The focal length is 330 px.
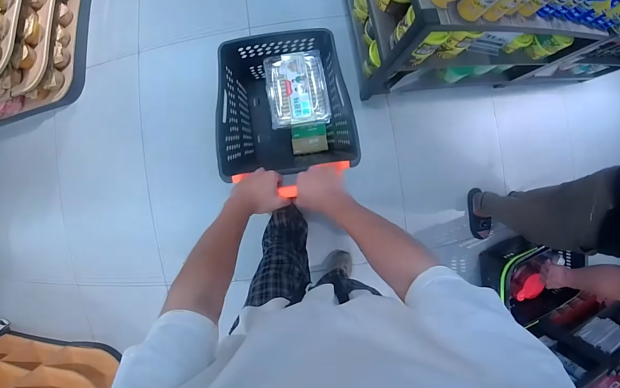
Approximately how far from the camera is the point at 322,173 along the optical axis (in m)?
0.619

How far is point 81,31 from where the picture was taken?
130.4 centimetres

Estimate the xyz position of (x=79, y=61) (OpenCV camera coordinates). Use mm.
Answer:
(-1224, -666, 1318)

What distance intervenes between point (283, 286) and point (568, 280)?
0.899m

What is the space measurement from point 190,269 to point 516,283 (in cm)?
150.6

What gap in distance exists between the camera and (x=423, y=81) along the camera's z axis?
1335 millimetres

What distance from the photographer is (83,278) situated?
1.443 m

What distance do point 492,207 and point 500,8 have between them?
109.2cm

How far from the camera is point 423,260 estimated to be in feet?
1.426

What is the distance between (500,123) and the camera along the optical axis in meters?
1.469

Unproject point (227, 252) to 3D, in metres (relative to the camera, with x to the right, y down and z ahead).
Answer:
(-0.123, 0.090, 0.482)

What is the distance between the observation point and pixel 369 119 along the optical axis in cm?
146.9

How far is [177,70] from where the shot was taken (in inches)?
55.62

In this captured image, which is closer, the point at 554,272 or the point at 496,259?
the point at 554,272

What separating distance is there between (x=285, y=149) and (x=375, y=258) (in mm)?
945

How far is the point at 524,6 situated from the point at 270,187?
74.8 centimetres

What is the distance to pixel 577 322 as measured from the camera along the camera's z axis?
1.147 meters

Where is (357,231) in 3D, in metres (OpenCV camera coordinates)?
(0.076, 0.060, 0.523)

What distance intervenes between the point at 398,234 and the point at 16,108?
1.976 metres
